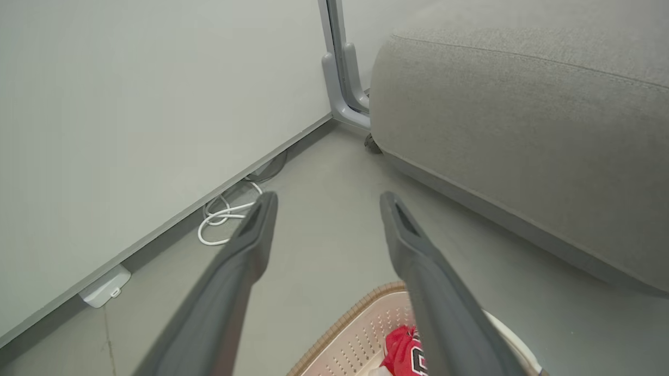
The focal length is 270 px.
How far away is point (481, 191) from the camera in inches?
16.67

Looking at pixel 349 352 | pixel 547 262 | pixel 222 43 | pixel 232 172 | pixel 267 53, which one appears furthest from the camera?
pixel 232 172

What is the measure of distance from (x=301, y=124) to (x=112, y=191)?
1.467ft

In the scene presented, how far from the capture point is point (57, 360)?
0.495 meters

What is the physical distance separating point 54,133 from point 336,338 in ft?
1.706

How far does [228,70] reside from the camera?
1.756 ft

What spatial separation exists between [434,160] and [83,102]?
58.6cm

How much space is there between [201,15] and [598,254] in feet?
2.337

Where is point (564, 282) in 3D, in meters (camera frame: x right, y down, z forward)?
(0.385, 0.159, 0.430)

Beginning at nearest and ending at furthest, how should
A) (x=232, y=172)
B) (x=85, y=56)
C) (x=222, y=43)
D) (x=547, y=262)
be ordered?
(x=85, y=56)
(x=547, y=262)
(x=222, y=43)
(x=232, y=172)

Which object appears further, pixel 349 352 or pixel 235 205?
pixel 235 205

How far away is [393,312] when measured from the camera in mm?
357

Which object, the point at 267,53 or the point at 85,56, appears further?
the point at 267,53

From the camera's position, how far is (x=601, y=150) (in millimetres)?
268

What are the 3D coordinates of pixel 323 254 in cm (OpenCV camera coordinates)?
(-2.2, 13.9, 55.9)

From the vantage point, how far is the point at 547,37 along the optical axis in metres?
0.293

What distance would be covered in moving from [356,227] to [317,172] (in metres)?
0.219

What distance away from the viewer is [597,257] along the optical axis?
0.327m

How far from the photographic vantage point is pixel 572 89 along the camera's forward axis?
270 mm

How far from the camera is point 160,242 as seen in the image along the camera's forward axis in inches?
26.02

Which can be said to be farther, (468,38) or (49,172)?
(49,172)

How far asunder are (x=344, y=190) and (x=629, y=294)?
54.8 centimetres

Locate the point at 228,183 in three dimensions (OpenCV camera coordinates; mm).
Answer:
(-261, -11, 663)
